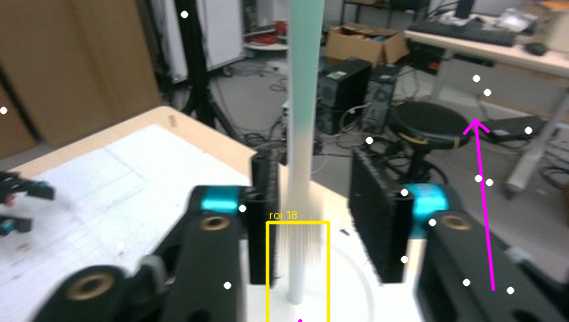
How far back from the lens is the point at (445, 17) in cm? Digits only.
153
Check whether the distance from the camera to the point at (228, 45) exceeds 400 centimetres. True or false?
False.
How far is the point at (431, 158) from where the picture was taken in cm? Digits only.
165
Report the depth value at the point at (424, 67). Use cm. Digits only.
264
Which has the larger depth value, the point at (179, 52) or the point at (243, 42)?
point at (243, 42)
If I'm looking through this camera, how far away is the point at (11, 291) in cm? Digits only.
41
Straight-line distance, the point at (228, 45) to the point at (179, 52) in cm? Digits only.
54
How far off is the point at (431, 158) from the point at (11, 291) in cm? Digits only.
171
